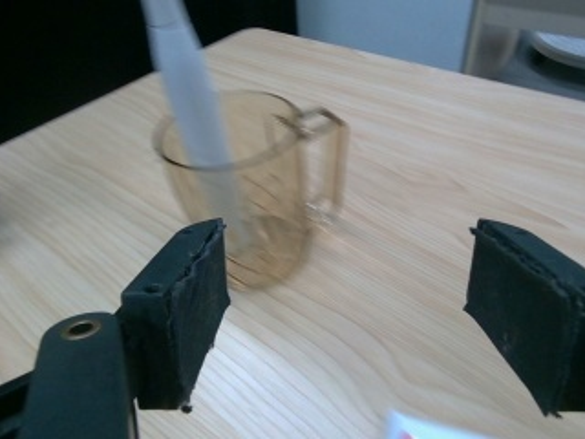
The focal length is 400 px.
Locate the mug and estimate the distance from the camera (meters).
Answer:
(249, 196), 0.207 meters

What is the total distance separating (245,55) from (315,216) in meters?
0.334

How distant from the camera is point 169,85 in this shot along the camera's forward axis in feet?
0.657

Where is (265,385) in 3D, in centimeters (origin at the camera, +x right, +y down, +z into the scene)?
(-1.4, 8.9, 21.4)

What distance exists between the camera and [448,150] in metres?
0.344

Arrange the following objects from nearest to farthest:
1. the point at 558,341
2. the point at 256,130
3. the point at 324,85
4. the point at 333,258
the point at 558,341 → the point at 256,130 → the point at 333,258 → the point at 324,85

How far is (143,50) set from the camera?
1404mm

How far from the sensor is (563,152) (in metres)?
0.327

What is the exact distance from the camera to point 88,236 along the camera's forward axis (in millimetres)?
314

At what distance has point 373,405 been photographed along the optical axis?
7.85 inches

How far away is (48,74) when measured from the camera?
3.923 ft

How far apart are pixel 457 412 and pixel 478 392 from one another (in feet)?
0.051

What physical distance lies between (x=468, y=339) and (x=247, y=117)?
0.605 ft

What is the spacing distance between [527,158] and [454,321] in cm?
18.3

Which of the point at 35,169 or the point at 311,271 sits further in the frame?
the point at 35,169

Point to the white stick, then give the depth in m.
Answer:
(191,101), 0.204 m

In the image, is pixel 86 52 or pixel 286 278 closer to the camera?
pixel 286 278

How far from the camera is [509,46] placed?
166.0 centimetres

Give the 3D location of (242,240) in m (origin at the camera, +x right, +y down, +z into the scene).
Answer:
(-0.029, 0.012, 0.233)
